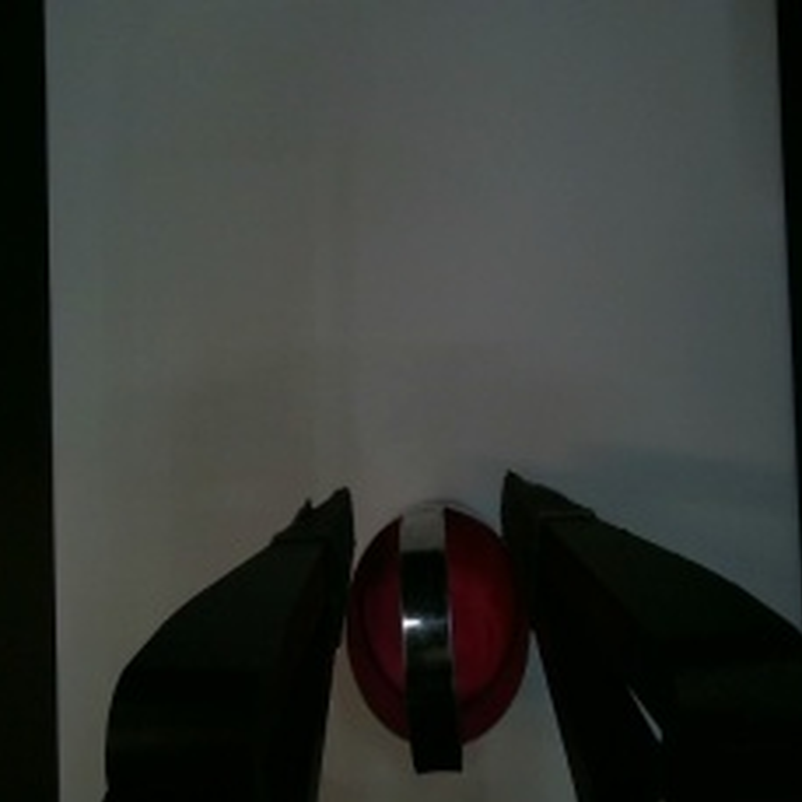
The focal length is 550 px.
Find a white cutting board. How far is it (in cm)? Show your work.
Location: (401, 253)
Edges: (54, 425), (789, 412)
Size in pixels = sqrt((789 - 54)**2 + (425 - 412)**2) = 735 px
Real size ~ 28.3 cm
Depth = focal length * real size / size in pixels = 550 * 28.3 / 735 = 21.2 cm
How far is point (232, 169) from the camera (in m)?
0.221
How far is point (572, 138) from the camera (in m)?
0.209
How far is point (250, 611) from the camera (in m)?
0.088
